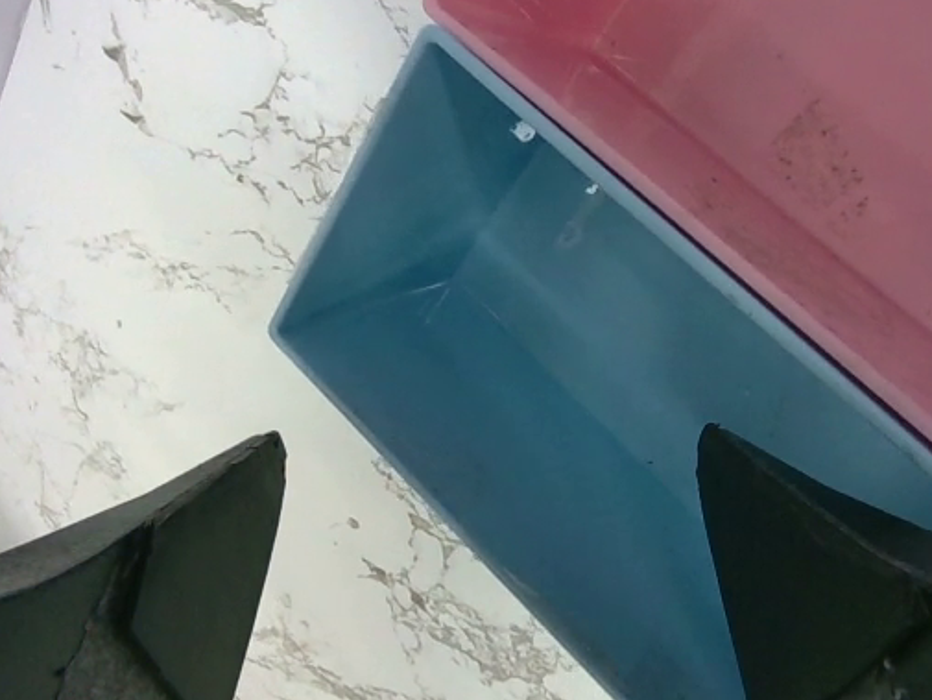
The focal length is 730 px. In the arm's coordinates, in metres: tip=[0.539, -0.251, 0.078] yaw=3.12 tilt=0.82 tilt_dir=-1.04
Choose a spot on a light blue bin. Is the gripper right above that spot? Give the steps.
Light blue bin: at (508, 320)
Going straight down, the gripper lands at: (588, 387)
Gap right in the image ~ -0.023 m
Gap up in the image ~ 0.016 m
Image right, in the arm's axes = (cos(yaw), sin(yaw)) = (cos(3.12), sin(3.12)) = (-1.000, 0.022)
Image up, in the arm's axes = (-sin(yaw), cos(yaw)) = (-0.022, -1.000)
Move = gap right * image right + gap up * image up = -0.023 * (-1.000, 0.022) + 0.016 * (-0.022, -1.000) = (0.023, -0.017) m
New position = tip + move = (0.539, -0.251) + (0.023, -0.017) = (0.562, -0.268) m
Length of the move = sqrt(0.023**2 + (-0.017)**2) = 0.029 m
Lined up (within 0.02 m)? 0.029 >= 0.02, so no
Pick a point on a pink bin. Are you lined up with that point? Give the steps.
Pink bin: at (836, 89)
Going straight down, the gripper lands at: (588, 387)
Gap right in the image ~ 0.055 m
Gap up in the image ~ 0.073 m
Image right, in the arm's axes = (cos(yaw), sin(yaw)) = (cos(3.12), sin(3.12)) = (-1.000, 0.022)
Image up, in the arm's axes = (-sin(yaw), cos(yaw)) = (-0.022, -1.000)
Move = gap right * image right + gap up * image up = 0.055 * (-1.000, 0.022) + 0.073 * (-0.022, -1.000) = (-0.057, -0.072) m
New position = tip + move = (0.539, -0.251) + (-0.057, -0.072) = (0.482, -0.323) m
Length of the move = sqrt((-0.057)**2 + (-0.072)**2) = 0.092 m
Lined up (within 0.02 m)? 0.092 >= 0.02, so no
